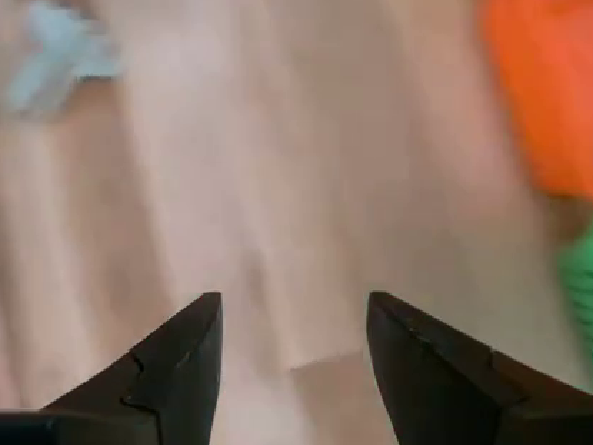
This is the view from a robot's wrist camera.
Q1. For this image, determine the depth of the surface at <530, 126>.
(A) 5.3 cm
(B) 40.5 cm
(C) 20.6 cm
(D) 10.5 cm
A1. (C)

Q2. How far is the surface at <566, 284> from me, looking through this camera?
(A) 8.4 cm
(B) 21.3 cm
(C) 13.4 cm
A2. (B)

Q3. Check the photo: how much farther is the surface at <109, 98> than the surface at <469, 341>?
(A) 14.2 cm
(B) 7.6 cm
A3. (A)

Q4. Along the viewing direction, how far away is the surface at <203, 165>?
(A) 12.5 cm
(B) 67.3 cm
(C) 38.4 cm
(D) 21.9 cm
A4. (D)

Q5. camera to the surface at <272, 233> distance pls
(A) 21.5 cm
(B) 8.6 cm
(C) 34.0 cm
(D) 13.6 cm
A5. (A)

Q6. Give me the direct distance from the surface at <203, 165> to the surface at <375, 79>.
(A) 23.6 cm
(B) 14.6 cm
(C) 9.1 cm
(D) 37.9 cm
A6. (C)

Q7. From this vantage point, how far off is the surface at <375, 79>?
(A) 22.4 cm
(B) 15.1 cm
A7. (A)

